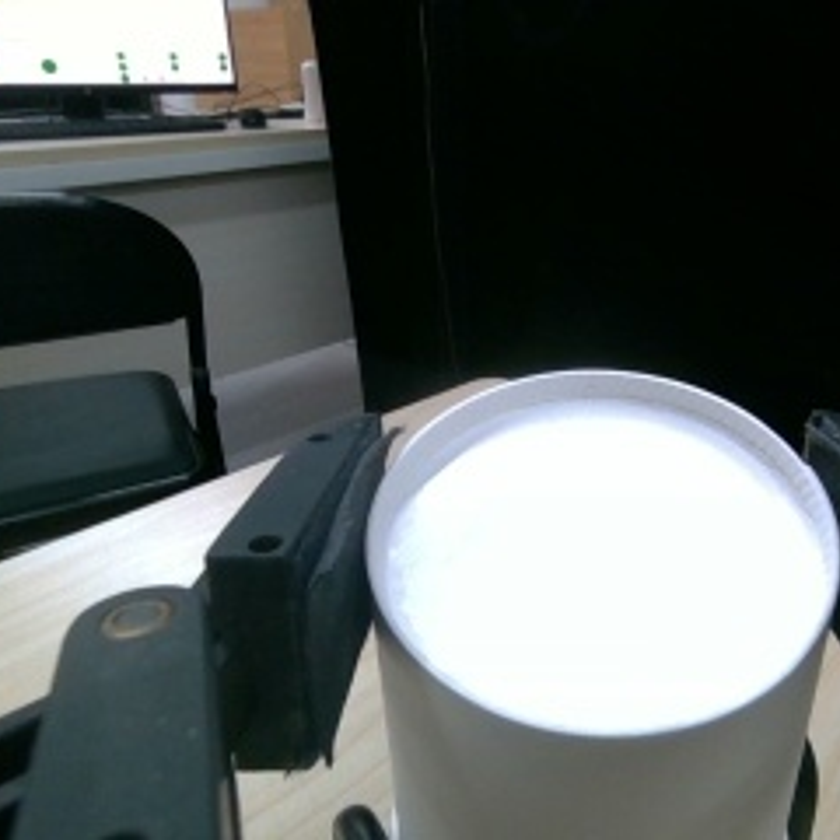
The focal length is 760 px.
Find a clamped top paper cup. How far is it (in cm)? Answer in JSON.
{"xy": [603, 596], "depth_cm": 8.4}
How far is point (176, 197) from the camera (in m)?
1.41
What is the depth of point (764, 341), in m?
1.12
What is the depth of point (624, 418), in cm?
11.1
